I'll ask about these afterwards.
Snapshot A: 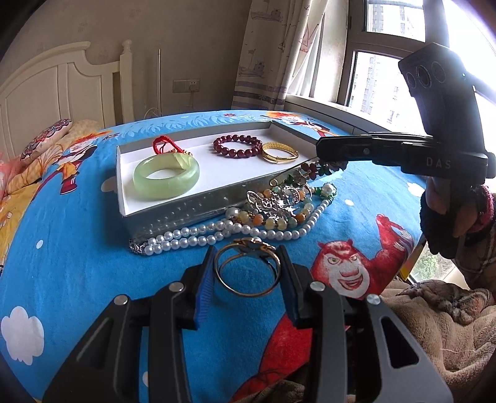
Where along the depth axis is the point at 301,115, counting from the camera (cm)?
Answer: 64.5 cm
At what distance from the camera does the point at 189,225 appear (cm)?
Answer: 16.0 cm
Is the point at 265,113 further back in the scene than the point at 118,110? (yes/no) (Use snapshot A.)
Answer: no
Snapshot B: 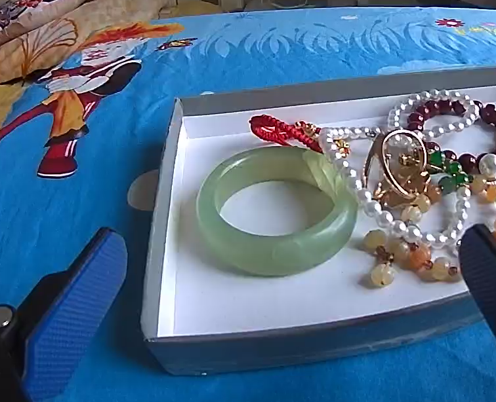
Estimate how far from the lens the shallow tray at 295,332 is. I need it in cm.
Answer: 12.7 cm
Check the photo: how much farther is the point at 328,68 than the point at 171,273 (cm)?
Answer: 16.3 cm
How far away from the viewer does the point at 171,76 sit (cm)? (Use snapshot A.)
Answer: 91.6 cm
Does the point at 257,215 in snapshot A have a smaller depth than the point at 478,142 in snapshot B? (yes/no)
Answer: yes
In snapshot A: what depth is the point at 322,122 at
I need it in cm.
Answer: 60.4 cm
